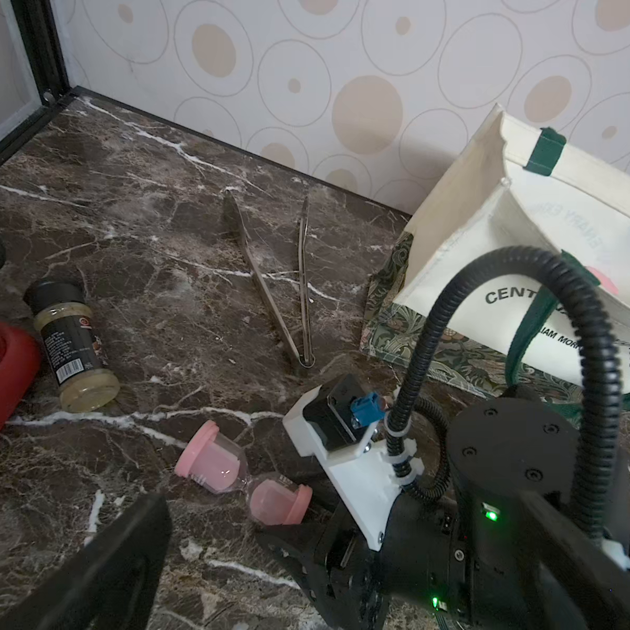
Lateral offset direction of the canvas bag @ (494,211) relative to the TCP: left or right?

Right

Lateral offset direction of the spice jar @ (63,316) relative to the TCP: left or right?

Left

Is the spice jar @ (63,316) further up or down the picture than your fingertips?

Up

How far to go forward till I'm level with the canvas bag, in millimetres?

204 mm

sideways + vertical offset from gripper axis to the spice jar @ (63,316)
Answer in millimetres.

222 mm left; 43 mm down

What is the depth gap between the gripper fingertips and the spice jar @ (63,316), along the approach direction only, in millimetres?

193 mm

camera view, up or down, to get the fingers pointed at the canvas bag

Up

